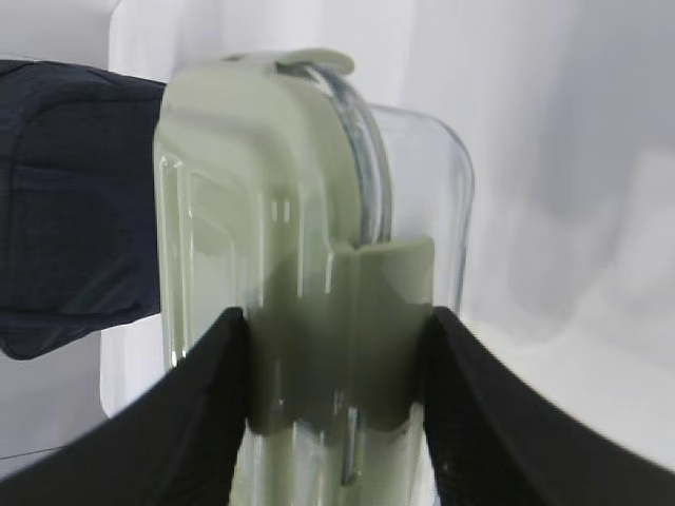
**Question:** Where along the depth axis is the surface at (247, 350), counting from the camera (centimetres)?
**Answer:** 10.6 cm

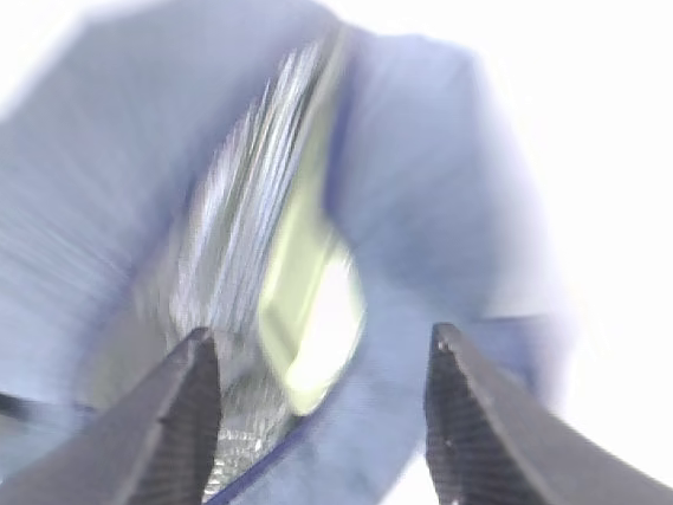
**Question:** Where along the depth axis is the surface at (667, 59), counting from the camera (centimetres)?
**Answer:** 18.0 cm

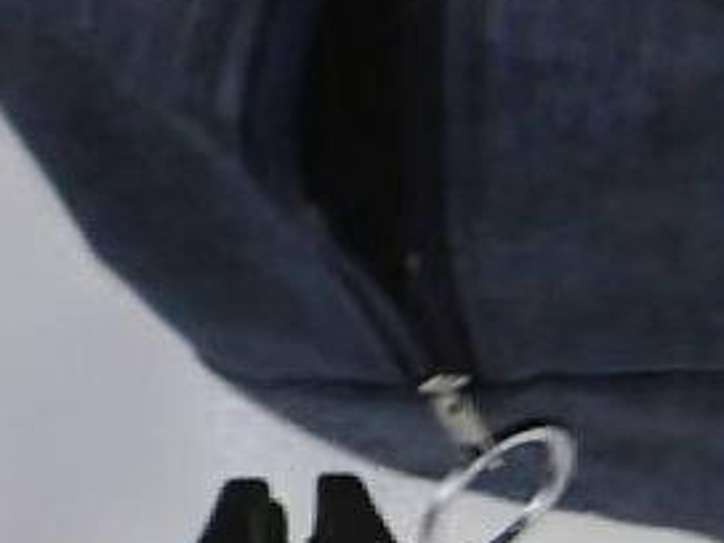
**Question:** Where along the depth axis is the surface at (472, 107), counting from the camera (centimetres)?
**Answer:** 13.3 cm

